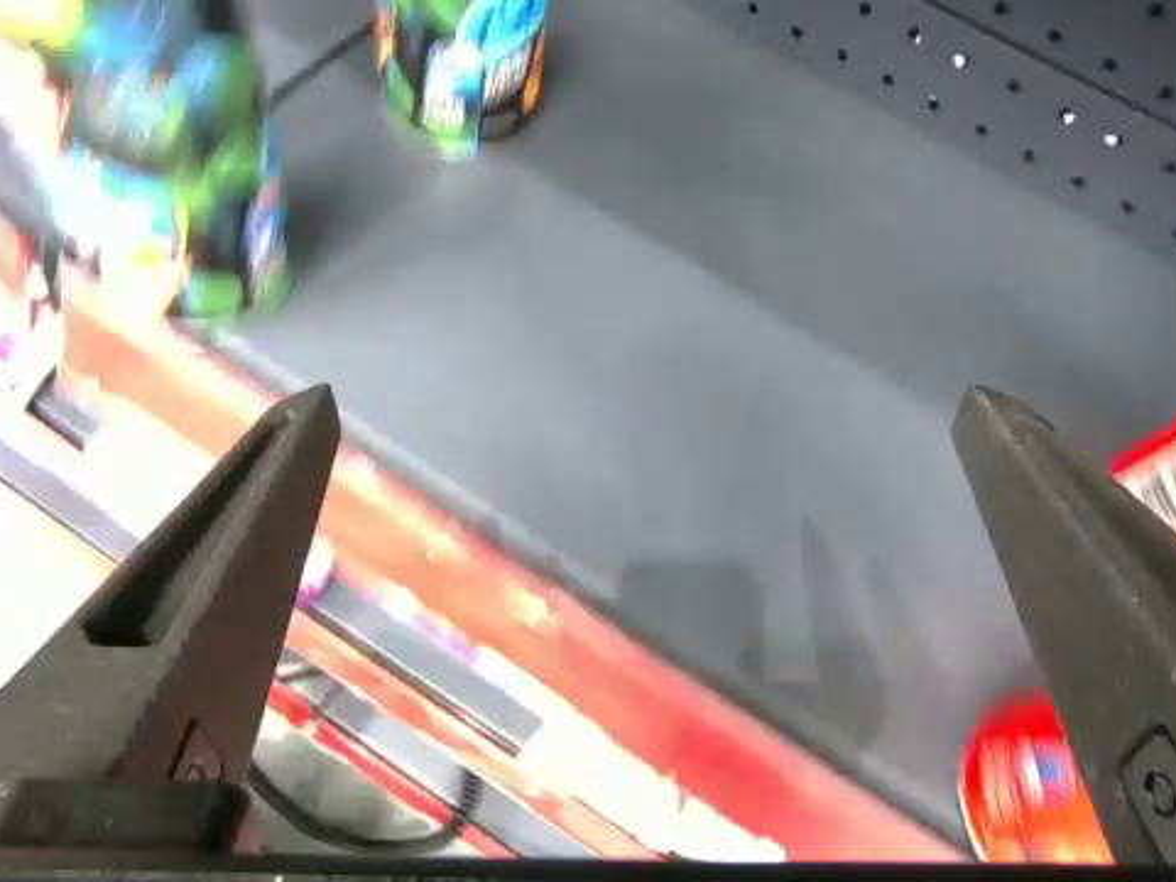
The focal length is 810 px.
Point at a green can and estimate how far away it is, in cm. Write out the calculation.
Location: (461, 47)
Endpoints: (380, 79), (542, 79)
Size in the image = 542 − 380 = 162 px
True size ≈ 6.5 cm
Distance = focal length × true size ÷ size in the image = 810 × 6.5 ÷ 162 = 32.5 cm
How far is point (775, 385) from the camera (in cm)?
30.6
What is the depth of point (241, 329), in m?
0.282
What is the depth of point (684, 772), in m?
0.266
